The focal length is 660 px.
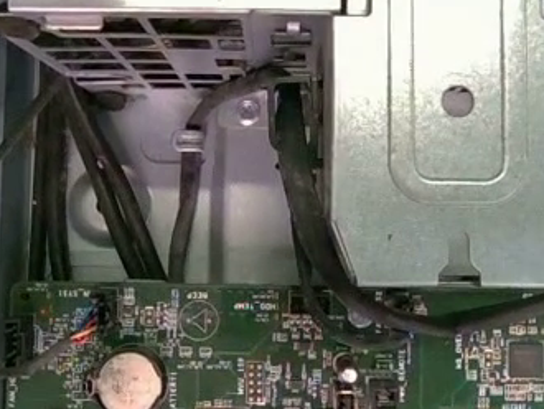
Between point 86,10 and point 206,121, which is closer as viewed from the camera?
point 86,10

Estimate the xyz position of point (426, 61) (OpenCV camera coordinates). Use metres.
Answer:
(0.030, -0.028, 0.126)

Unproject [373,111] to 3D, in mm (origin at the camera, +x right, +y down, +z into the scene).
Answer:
(20, -18, 126)

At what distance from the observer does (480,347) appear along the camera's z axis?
0.207 m

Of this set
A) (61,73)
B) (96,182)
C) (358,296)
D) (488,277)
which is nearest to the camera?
(488,277)

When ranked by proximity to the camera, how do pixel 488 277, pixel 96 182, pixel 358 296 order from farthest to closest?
pixel 96 182
pixel 358 296
pixel 488 277

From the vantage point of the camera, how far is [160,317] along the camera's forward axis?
0.207 m

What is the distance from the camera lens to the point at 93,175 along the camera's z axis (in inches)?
8.45

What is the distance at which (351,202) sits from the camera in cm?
12.5

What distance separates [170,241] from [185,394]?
0.050m

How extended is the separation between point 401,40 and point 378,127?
1.8 cm

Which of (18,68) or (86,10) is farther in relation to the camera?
(18,68)

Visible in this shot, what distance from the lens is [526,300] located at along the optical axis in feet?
0.654

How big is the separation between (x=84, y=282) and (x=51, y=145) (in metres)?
0.050

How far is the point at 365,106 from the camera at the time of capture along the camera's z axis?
0.126m

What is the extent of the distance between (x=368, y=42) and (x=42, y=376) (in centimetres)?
14.9

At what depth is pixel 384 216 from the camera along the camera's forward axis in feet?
0.410

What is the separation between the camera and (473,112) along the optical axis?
0.125m

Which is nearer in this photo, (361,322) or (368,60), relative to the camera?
(368,60)

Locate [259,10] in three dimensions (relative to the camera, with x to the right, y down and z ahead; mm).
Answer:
(-2, -39, 130)

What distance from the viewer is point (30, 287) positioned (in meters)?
0.207

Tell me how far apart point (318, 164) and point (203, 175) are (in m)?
0.088

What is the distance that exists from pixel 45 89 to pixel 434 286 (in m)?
0.128
